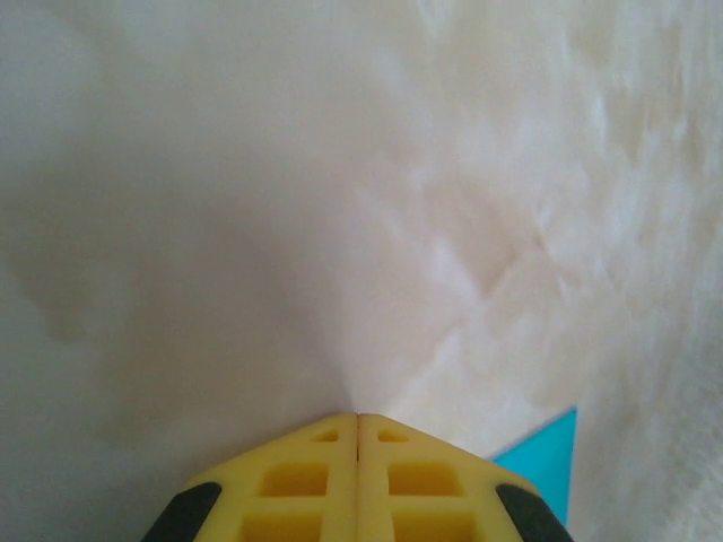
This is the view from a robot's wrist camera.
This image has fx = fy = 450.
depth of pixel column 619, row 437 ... 19.9 centimetres
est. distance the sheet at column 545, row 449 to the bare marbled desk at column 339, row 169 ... 12.7 centimetres
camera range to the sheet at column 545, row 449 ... 15.4 centimetres
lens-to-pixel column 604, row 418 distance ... 18.5 centimetres
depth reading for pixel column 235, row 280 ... 7.5 centimetres
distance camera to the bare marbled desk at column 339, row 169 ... 8.5 centimetres
